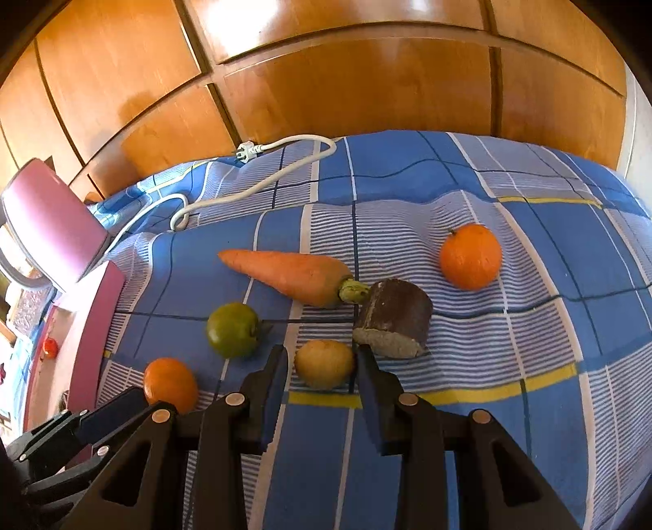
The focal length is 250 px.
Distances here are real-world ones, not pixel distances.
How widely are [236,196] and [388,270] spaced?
5.46 inches

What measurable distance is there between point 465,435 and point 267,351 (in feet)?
0.38

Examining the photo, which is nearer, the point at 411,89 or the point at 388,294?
the point at 388,294

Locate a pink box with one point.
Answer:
(93, 326)

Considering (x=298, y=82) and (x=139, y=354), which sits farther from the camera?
(x=298, y=82)

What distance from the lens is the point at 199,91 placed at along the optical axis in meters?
0.25

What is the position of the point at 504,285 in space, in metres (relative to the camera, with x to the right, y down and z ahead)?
(0.115, 0.001, 0.126)

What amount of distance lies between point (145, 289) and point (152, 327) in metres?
0.06

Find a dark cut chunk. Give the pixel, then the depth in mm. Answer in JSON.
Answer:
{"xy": [393, 324], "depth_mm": 103}

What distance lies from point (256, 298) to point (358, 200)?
117 mm

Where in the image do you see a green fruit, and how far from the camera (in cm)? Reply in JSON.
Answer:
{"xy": [233, 329], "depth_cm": 12.9}

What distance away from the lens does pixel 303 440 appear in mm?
105

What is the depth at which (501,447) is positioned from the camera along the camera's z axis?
0.157ft

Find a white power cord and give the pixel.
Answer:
(261, 184)

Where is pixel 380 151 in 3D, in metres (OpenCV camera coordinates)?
(0.066, -0.146, 0.243)

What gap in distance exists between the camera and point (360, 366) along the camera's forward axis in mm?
104

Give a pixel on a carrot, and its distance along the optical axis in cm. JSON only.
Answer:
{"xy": [291, 275], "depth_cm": 14.6}

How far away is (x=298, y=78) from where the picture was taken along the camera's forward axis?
24.5cm

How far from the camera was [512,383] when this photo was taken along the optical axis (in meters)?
0.09

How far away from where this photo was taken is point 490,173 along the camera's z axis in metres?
0.20

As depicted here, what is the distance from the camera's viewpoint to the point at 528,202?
6.38 inches

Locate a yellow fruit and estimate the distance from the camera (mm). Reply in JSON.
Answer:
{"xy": [324, 364], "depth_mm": 109}

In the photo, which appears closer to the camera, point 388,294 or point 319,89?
point 388,294
